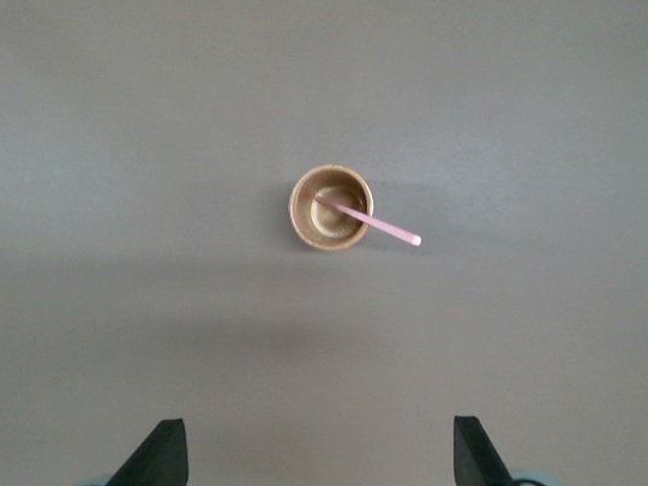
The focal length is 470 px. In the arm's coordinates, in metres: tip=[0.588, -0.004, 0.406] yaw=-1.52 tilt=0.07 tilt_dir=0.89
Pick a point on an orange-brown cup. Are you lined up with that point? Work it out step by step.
Orange-brown cup: at (325, 228)
Where the gripper would land: (356, 282)
Offset right in the picture ≈ -0.032 m
Offset up in the picture ≈ 0.068 m
Picture right, in the arm's axes = (cos(yaw), sin(yaw)) = (cos(-1.52), sin(-1.52)) = (0.051, -0.999)
Picture up, in the arm's axes = (-sin(yaw), cos(yaw)) = (0.999, 0.051)
Move = offset right × picture right + offset up × picture up = -0.032 × (0.051, -0.999) + 0.068 × (0.999, 0.051) = (0.066, 0.035) m
Target = tip + move = (0.588, -0.004) + (0.066, 0.035) = (0.654, 0.031) m
Length of the move = √(0.066² + 0.035²) = 0.075 m
Lined up (within 0.02 m)? 0.075 ≥ 0.02, so no
